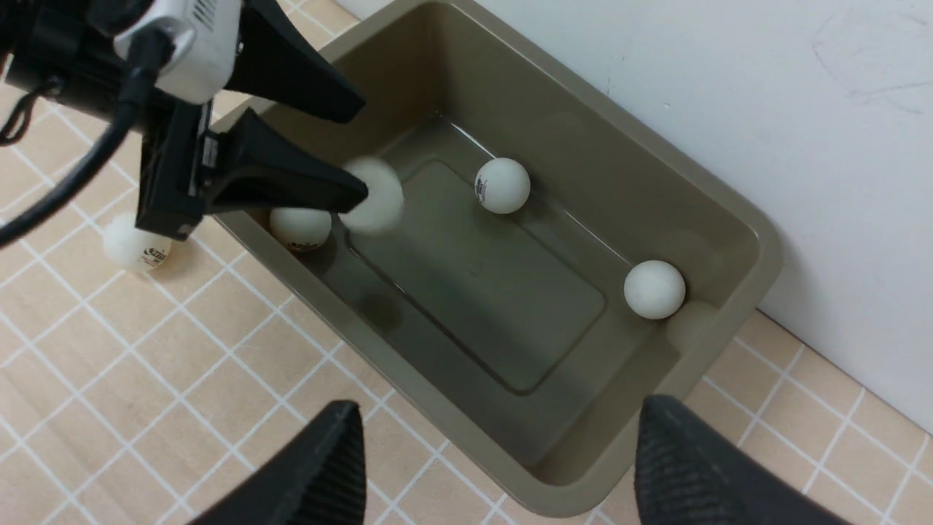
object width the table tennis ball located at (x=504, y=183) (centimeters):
4
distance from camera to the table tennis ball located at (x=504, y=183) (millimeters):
462
